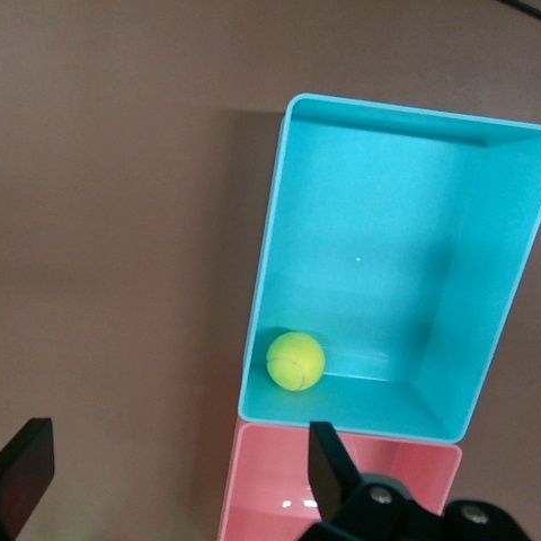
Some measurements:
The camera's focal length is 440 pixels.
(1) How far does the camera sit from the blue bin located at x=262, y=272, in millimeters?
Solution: 414 mm
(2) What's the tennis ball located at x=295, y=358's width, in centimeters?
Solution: 6.4 cm
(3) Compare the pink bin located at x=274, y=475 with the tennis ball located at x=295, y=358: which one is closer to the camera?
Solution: the tennis ball
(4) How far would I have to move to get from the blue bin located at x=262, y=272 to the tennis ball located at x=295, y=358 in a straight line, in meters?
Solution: 0.123 m
